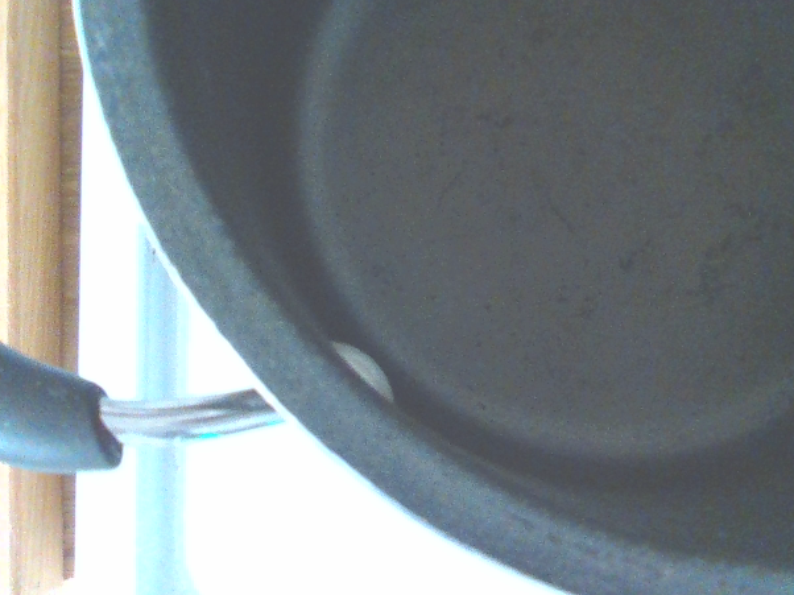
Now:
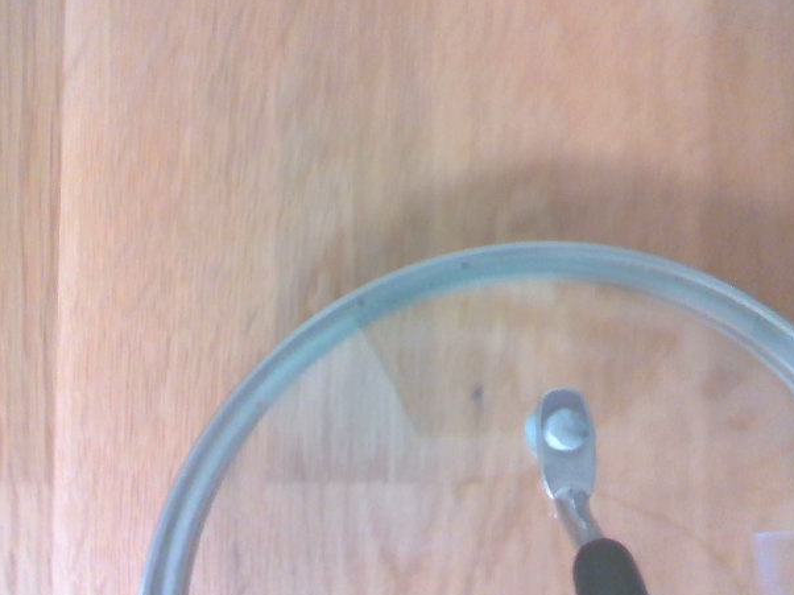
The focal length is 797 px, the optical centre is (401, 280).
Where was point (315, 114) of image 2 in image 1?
out of view
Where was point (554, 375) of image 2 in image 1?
out of view
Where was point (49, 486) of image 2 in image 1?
out of view
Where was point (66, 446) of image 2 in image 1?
out of view
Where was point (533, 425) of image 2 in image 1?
out of view
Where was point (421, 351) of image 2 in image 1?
out of view
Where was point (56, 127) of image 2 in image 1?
out of view
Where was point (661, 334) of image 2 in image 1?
out of view
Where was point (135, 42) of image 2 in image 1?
out of view
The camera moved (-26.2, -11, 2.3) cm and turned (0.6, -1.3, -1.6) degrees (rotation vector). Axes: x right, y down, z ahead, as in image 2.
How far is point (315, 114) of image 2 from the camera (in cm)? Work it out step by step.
Match in image 1: out of view, so can't triangulate
Depth: about 19.1 cm
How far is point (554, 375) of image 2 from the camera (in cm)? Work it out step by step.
Match in image 1: out of view, so can't triangulate
Depth: about 18.7 cm
